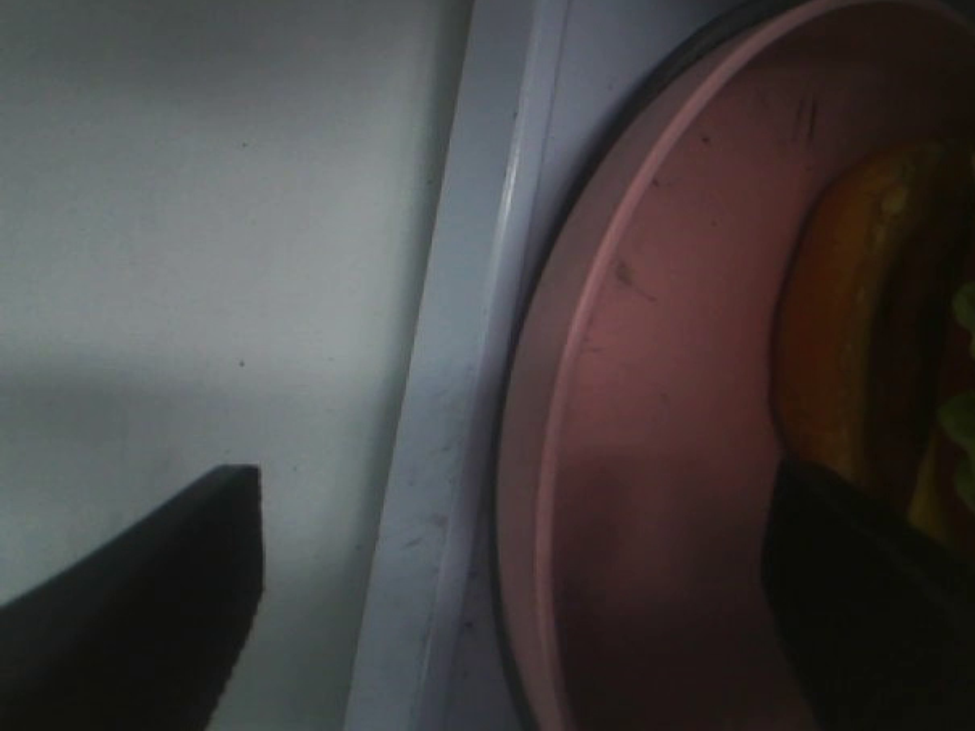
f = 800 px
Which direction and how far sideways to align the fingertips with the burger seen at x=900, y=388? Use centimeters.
right 9.0
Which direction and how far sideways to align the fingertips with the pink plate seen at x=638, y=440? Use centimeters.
right 3.0
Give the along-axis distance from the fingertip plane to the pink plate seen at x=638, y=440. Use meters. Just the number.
0.064
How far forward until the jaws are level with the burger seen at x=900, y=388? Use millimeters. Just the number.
65
